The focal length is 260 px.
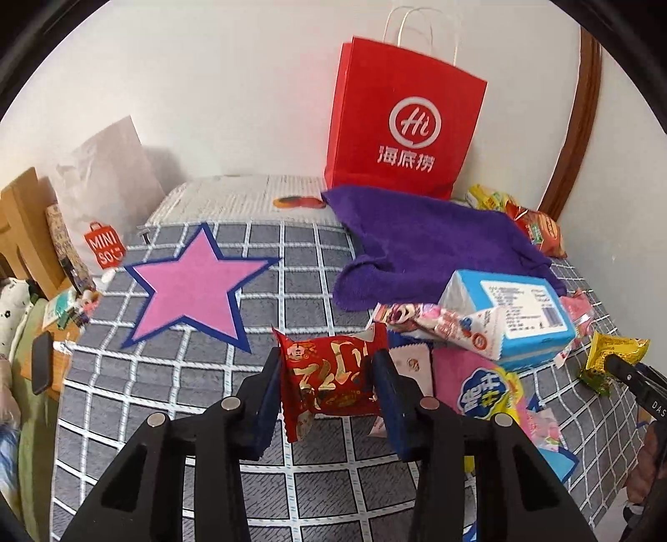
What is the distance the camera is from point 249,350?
0.198 m

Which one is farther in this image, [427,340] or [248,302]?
[248,302]

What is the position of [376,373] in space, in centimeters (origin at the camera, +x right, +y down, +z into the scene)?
(1.9, 3.4, 9.9)

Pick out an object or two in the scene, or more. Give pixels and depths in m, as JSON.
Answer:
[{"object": "red paper carrier bag", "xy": [404, 121], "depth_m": 0.310}, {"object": "blue logo", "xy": [480, 388], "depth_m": 0.140}, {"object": "grey checked bedspread", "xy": [292, 271], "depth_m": 0.269}, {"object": "purple towel", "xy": [425, 246], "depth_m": 0.336}]

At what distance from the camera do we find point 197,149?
39.3cm

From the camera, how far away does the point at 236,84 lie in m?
0.320

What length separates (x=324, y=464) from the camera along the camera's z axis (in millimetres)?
144

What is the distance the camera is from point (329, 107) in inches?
15.01

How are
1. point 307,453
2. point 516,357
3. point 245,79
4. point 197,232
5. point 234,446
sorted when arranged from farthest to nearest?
point 245,79 → point 197,232 → point 516,357 → point 307,453 → point 234,446

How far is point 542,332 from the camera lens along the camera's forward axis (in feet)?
0.573

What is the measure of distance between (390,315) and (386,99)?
30.3 centimetres

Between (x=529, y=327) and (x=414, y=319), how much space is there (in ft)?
0.372

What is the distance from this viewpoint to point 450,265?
31.3cm

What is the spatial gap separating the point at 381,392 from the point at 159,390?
0.168 m

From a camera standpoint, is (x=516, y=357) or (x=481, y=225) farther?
(x=481, y=225)

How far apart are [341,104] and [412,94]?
0.106 meters

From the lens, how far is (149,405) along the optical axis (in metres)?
0.143

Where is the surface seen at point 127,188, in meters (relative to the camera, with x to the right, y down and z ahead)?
(-0.333, -0.168, 0.300)
